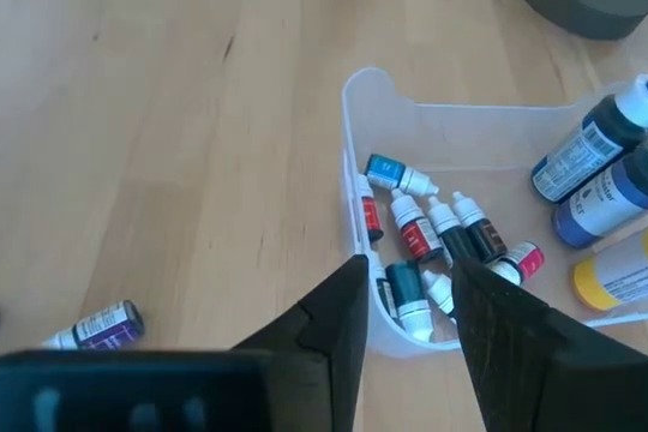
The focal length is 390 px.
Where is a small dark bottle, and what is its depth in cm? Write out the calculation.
Pixel: (486, 239)
Opposite edges: (459, 192), (497, 260)
Span in the image = √((497 − 459)² + (260 − 192)²) = 78 px
True span ≈ 5.0 cm
Distance = focal length × true span ÷ span in the image = 390 × 5.0 ÷ 78 = 25.0 cm
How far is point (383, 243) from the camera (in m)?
0.24
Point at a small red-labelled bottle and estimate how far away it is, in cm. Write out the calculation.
Pixel: (419, 235)
Opposite edges: (394, 190), (431, 258)
Span in the image = √((431 − 394)² + (258 − 190)²) = 77 px
True span ≈ 4.8 cm
Distance = focal length × true span ÷ span in the image = 390 × 4.8 ÷ 77 = 24.3 cm
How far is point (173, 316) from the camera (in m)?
0.20
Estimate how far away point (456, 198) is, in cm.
25.3
